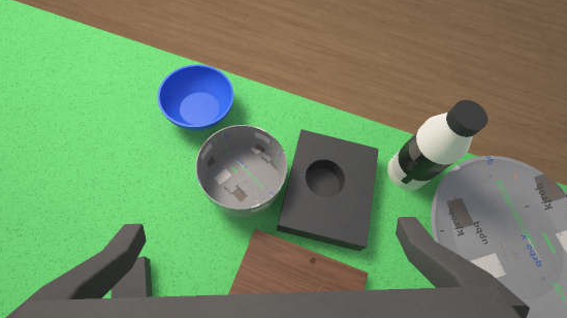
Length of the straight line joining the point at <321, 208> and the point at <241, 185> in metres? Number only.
0.091
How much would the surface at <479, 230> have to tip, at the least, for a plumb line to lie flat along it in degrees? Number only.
90
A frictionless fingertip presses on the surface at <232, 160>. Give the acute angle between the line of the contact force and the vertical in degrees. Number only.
0
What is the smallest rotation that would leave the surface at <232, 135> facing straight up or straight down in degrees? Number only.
86
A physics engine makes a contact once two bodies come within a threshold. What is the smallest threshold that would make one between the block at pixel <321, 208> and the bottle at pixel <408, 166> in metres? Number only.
0.021
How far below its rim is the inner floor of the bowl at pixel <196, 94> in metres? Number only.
0.030
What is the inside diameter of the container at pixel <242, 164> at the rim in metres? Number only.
0.088
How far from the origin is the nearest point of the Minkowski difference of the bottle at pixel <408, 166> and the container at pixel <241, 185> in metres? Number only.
0.127
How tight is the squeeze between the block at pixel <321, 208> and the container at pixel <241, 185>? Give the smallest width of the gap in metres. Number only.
0.005
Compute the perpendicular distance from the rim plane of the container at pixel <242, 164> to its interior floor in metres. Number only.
0.043
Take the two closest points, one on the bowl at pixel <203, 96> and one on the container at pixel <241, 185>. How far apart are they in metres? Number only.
0.019
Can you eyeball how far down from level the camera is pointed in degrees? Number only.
66
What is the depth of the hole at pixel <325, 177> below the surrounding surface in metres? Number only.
0.025
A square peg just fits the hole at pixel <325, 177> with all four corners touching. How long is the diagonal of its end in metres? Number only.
0.043
